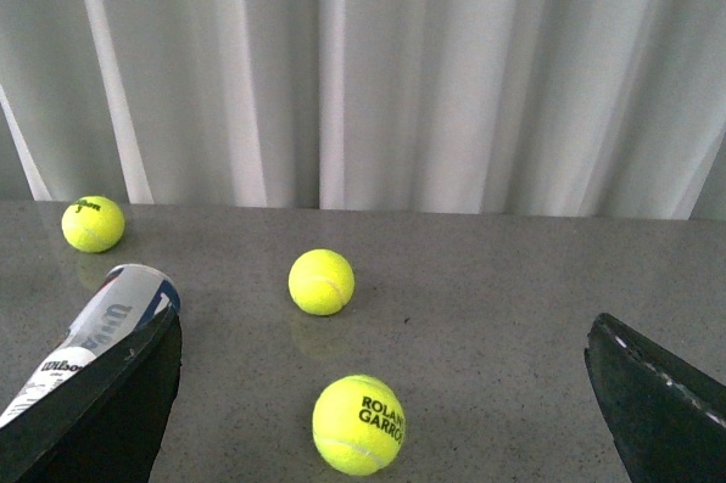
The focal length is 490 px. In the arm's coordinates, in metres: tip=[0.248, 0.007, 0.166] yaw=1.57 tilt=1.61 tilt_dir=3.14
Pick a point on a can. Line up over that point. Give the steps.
Can: at (96, 330)
Going straight down, the gripper lands: below the image
Offset right in the image ≈ -0.196 m
Offset up in the image ≈ 0.205 m
Image right, in the arm's axes = (cos(yaw), sin(yaw)) = (cos(1.57), sin(1.57)) = (0.001, 1.000)
Image up, in the arm's axes = (-sin(yaw), cos(yaw)) = (-1.000, 0.001)
Move = offset right × image right + offset up × image up = -0.196 × (0.001, 1.000) + 0.205 × (-1.000, 0.001) = (-0.205, -0.196) m
Target = tip + move = (0.248, 0.007) + (-0.205, -0.196) = (0.043, -0.189) m
Length of the move = √((-0.205)² + (-0.196)²) = 0.284 m
Lined up already (within 0.02 m)? 0.284 ≥ 0.02, so no
